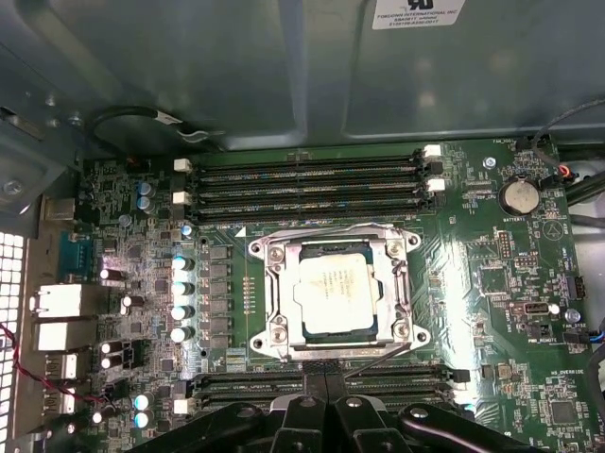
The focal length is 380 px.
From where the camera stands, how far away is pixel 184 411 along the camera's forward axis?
0.196 m

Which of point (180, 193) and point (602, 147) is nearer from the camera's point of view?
point (180, 193)

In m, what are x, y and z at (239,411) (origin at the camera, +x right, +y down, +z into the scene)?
(-0.017, 0.052, 0.107)

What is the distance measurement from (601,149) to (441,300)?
6.07 inches

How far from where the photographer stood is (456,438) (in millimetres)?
97

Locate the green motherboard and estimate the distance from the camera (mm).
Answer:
[492, 282], 219 mm

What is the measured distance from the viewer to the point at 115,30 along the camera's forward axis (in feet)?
0.442

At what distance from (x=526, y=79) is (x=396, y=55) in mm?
70

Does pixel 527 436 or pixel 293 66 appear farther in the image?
pixel 527 436

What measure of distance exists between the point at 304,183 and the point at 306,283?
2.40 inches

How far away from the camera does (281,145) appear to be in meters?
0.238

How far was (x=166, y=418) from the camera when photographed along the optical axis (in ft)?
0.691

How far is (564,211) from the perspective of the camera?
0.225 m

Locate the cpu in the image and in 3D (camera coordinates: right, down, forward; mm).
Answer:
(334,295), at (19, 37, 212)

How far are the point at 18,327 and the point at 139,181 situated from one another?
102 mm

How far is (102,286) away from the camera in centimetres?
21.7

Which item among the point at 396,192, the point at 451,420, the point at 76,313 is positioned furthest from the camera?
the point at 396,192

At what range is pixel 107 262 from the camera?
0.748 feet

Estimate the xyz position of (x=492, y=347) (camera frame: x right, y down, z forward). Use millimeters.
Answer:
(110, 67, 212)
